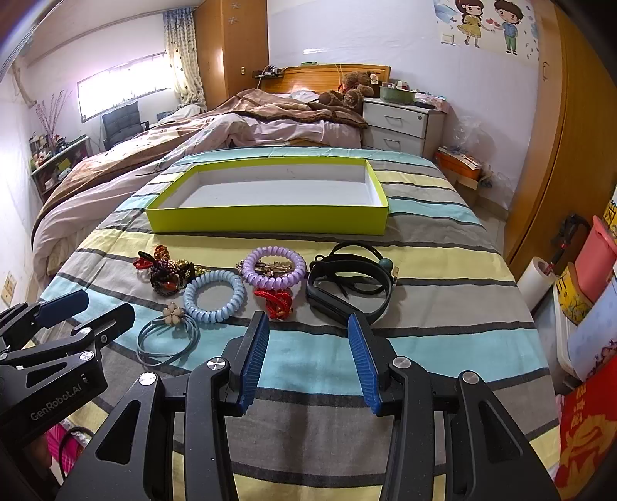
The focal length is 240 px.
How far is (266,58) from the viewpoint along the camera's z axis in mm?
1888

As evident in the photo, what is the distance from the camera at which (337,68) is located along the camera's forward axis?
1455 mm

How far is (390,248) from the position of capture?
22.6cm

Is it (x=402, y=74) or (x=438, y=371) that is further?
(x=402, y=74)

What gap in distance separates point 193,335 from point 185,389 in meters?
0.10

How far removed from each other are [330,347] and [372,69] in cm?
187.6

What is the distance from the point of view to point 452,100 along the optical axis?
1.08 m

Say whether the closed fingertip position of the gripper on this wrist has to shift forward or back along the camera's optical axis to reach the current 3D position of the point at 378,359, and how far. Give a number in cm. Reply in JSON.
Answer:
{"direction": "back", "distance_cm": 5.0}

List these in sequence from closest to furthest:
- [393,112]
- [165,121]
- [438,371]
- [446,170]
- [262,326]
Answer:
[262,326]
[438,371]
[393,112]
[446,170]
[165,121]

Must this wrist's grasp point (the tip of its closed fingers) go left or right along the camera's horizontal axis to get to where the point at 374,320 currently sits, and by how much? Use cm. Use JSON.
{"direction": "right", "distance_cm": 4.7}

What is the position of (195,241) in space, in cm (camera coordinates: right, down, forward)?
(-12.3, -1.9, 24.1)

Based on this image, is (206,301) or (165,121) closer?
(206,301)

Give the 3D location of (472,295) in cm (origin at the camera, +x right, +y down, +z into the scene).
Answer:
(15.1, 3.3, 17.5)

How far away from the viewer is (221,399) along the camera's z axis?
0.06 metres

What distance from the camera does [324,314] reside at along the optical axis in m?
0.17

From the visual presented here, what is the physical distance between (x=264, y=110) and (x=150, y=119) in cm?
209.7

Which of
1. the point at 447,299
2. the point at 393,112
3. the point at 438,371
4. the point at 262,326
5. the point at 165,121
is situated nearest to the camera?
the point at 262,326

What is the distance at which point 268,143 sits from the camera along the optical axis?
3.097 feet

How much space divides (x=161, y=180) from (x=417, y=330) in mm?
487

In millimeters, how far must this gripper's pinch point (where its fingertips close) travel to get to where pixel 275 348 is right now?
38

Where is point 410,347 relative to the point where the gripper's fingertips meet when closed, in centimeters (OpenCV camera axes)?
(7.1, 2.6, 1.7)

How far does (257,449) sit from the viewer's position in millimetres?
98

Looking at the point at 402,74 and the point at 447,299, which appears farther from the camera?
the point at 402,74

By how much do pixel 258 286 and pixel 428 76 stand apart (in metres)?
1.79

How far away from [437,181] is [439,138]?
4.096ft

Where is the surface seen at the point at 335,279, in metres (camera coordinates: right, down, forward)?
(0.024, 0.017, 0.194)

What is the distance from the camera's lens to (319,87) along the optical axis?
1.67 metres
